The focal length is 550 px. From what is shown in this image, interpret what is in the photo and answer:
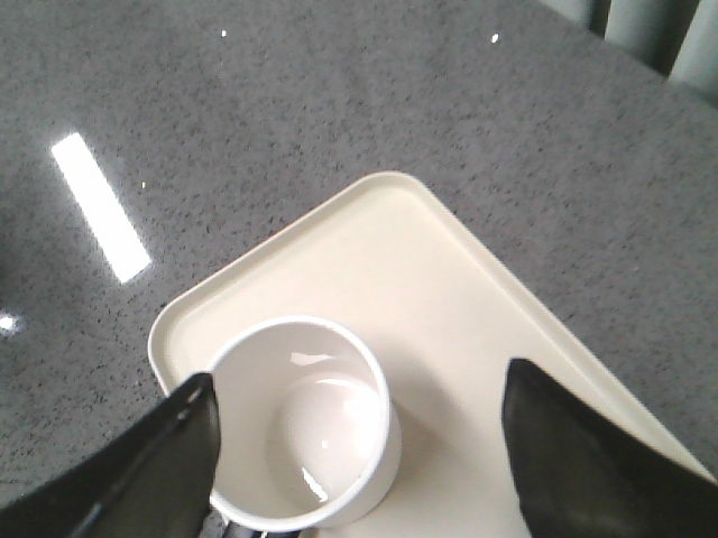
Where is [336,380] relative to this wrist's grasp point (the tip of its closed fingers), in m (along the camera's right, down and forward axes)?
(-0.015, 0.045, 0.225)

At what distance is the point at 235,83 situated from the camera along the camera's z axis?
49.0cm

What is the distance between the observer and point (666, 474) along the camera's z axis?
7.2 centimetres

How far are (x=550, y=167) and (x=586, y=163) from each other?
2.4 cm

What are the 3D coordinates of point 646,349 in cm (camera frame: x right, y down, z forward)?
(16.8, 5.4, 32.2)

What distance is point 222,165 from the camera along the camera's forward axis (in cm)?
44.8

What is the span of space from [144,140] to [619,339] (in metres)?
0.40

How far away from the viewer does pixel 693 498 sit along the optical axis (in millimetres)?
66

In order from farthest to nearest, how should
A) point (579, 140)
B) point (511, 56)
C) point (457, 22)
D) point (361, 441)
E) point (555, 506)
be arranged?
point (457, 22), point (511, 56), point (579, 140), point (361, 441), point (555, 506)

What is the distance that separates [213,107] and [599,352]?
36.0 cm

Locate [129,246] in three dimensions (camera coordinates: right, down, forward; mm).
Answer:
(-174, -8, 427)

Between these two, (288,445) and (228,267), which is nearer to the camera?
(288,445)

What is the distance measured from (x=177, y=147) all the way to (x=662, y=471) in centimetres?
45.3

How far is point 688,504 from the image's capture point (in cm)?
6.4

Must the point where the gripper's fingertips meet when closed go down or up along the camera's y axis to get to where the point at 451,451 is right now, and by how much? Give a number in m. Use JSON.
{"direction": "down", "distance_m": 0.078}

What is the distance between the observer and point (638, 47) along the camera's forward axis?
0.44 metres

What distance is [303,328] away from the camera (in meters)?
0.28

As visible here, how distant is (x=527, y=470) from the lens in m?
0.10

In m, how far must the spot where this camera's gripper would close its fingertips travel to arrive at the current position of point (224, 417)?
0.20

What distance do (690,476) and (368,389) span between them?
266 mm

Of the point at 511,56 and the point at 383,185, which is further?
the point at 511,56

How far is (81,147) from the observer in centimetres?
48.7

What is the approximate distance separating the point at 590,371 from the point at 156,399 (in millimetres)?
269

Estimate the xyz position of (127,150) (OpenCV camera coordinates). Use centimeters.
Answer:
(-19.5, -9.0, 47.5)

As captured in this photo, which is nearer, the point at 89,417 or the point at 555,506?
the point at 555,506

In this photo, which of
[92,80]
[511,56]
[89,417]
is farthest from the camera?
[92,80]

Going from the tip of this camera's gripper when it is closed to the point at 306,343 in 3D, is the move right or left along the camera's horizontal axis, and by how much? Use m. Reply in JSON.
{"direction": "left", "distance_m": 0.029}
